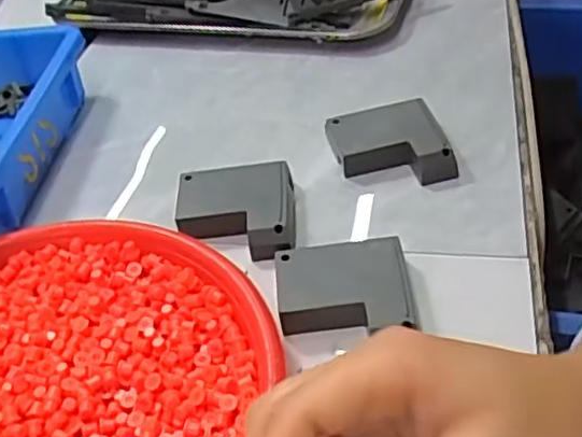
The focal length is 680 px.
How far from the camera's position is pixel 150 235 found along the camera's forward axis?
410 mm

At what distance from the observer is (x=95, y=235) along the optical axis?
1.377 feet

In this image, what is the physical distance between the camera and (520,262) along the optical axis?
40.4 centimetres

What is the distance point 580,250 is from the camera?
0.729 metres

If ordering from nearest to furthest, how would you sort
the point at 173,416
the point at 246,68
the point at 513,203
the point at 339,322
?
the point at 173,416 < the point at 339,322 < the point at 513,203 < the point at 246,68

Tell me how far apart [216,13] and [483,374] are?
0.503m

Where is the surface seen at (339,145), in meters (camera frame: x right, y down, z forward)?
(0.035, -0.052, 0.487)

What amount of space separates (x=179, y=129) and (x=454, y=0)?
303mm

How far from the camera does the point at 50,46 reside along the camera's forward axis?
1.887ft

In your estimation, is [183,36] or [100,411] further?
[183,36]

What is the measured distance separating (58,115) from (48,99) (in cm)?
2.1

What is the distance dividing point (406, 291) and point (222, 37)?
14.18 inches

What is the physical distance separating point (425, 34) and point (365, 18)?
0.059 meters

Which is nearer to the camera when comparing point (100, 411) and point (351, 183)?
point (100, 411)

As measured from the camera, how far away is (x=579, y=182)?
2.467 feet

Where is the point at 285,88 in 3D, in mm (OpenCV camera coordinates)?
(-5, -111, 584)

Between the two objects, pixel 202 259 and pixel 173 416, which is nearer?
pixel 173 416

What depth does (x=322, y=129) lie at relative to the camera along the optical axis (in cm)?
53.0

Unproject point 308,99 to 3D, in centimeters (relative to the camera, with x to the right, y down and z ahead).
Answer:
(1.4, -9.9, 56.9)

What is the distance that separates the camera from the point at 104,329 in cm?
37.3

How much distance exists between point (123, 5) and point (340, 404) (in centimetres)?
56.4

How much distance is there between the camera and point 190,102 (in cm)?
58.4

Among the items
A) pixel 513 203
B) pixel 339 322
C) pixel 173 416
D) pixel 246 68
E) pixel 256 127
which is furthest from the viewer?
pixel 246 68
